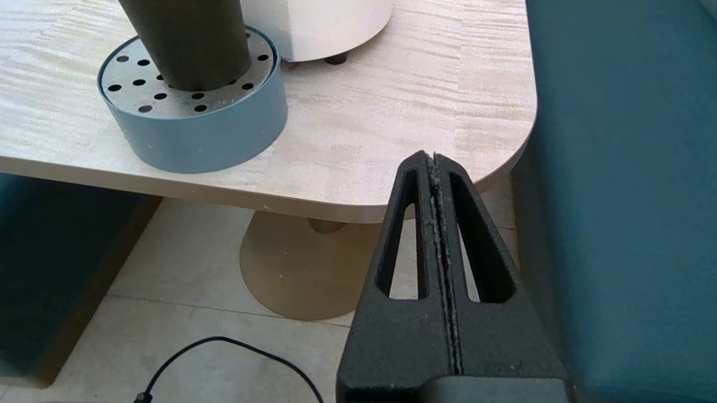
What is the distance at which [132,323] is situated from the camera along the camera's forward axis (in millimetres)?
1072

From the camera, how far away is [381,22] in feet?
1.31

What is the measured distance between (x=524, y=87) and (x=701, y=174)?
0.54 m

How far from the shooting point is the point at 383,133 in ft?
1.11

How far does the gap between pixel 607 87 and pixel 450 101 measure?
655 mm

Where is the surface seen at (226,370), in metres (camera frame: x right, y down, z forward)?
(-0.286, 0.369, 0.990)

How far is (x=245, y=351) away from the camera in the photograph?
1.01m

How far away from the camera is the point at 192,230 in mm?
1220

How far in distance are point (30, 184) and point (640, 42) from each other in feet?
4.09

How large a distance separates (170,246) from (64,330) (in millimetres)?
296

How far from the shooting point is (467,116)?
13.67 inches

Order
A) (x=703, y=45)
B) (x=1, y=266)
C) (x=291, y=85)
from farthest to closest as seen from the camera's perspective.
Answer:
(x=703, y=45), (x=1, y=266), (x=291, y=85)

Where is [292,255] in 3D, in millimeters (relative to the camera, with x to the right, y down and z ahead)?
(-164, 135, 1128)

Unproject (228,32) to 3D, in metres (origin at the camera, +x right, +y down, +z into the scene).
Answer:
(-0.082, -0.108, 0.281)

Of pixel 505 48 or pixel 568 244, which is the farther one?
pixel 568 244

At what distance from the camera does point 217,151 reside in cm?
30.4

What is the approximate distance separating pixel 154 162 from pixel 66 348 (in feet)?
2.99

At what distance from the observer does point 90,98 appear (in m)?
0.37

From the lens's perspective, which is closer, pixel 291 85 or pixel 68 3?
pixel 291 85

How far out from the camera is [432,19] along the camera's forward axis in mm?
442

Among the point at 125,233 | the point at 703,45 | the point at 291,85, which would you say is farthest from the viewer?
the point at 125,233

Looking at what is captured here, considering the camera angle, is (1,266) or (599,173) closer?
(599,173)

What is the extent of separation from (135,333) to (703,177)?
119.6 cm
